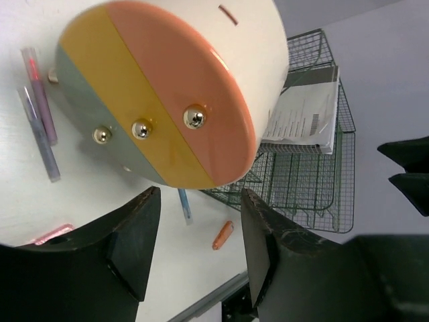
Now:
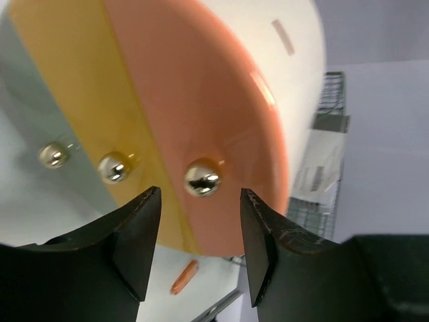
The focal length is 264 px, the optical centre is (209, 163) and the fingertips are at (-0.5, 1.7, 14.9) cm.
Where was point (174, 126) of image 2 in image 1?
[170, 88]
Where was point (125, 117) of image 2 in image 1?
[141, 93]
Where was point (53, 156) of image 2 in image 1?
[102, 134]
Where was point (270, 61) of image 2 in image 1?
[217, 34]
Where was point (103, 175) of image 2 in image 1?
[135, 135]
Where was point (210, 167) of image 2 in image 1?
[198, 109]
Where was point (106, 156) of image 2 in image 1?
[134, 122]
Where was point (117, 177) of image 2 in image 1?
[144, 134]
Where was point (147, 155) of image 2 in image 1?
[160, 118]
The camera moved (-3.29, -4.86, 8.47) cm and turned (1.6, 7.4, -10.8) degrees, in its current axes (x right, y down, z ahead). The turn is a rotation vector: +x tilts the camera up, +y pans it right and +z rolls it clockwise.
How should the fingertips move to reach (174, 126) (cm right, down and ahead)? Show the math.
Match in image 1: (170, 88)
Lens distortion: small
Without the rotation = (170, 88) rotated by (-1.6, -7.4, 10.8) degrees = (149, 85)
Parallax in y = 85 - 126 = -41 px
Pixels from centre = 85 - 163 = -78 px
Depth = (focal length * move down - pixels from centre * move ahead) / parallax = (264 * (-4.86) - (-78) * 8.47) / (-41) = (-1283.04 - (-660.66)) / (-41) = -622.38 / (-41) = 15.2 cm
Right of the camera = (x - centre x) * depth / focal length = (174 - 209) * 15.2 / 264 = -2.0 cm
Down from the camera = (y - centre y) * depth / focal length = (126 - 163) * 15.2 / 264 = -2.1 cm
From the fingertips = (right, down, depth) - fingertips = (-2.0, -2.1, 15.2) - (-0.5, 1.7, 14.9) = (-1.5, -3.8, 0.3) cm
Between the fingers? no
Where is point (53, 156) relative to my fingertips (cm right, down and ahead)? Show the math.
Match in image 1: (102, 134)
Lens distortion: small
Without the rotation = (102, 134) rotated by (-1.6, -7.4, 10.8) degrees = (68, 116)
Parallax in y = 116 - 156 = -40 px
Pixels from centre = 116 - 163 = -47 px
Depth = (focal length * move down - pixels from centre * move ahead) / parallax = (264 * (-4.86) - (-47) * 8.47) / (-40) = (-1283.04 - (-398.09)) / (-40) = -884.95 / (-40) = 22.1 cm
Right of the camera = (x - centre x) * depth / focal length = (53 - 209) * 22.1 / 264 = -13.1 cm
Down from the camera = (y - centre y) * depth / focal length = (156 - 163) * 22.1 / 264 = -0.6 cm
From the fingertips = (right, down, depth) - fingertips = (-13.1, -0.6, 22.1) - (-0.5, 1.7, 14.9) = (-12.6, -2.3, 7.2) cm
Between the fingers? no
